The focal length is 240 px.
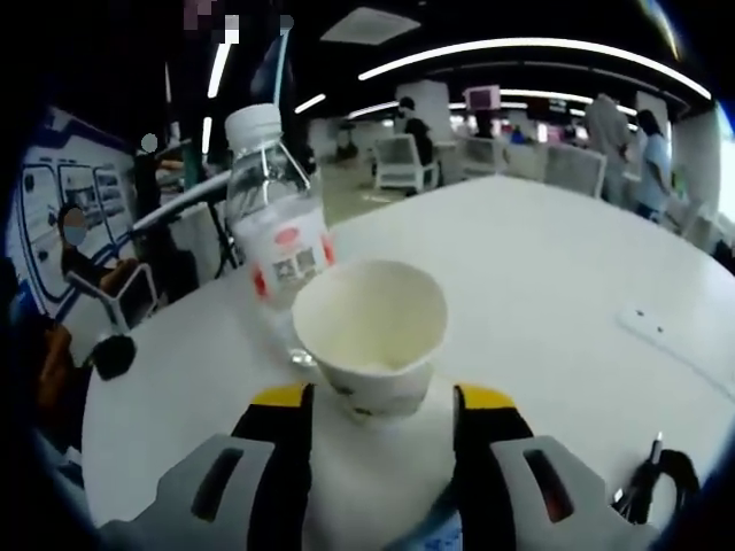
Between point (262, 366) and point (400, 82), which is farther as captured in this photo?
point (400, 82)

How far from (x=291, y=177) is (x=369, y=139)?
215.08 inches

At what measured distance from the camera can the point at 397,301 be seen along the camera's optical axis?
0.406 ft

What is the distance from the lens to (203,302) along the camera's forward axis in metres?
0.27

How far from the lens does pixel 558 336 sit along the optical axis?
0.16 metres

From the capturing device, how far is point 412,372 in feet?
0.25

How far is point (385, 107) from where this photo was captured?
4292 millimetres

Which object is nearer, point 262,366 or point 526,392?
point 526,392

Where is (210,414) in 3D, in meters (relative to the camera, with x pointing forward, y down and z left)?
(0.134, 0.105, 0.131)

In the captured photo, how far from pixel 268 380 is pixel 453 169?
111.13 inches

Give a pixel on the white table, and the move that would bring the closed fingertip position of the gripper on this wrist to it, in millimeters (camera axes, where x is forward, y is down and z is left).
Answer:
[551,263], offset (121, -77, -205)

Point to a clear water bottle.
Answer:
(279, 247)

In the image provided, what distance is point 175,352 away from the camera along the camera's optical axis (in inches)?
7.56

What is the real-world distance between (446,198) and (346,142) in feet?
17.05

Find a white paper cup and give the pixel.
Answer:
(370,339)

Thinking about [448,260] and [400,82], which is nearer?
[448,260]

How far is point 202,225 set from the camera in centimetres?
119.2

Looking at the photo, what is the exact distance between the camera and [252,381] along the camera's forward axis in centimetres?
16.4

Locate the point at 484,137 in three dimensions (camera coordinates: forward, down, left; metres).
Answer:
(1.921, -1.406, -1.029)

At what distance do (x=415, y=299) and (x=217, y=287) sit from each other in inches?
12.41
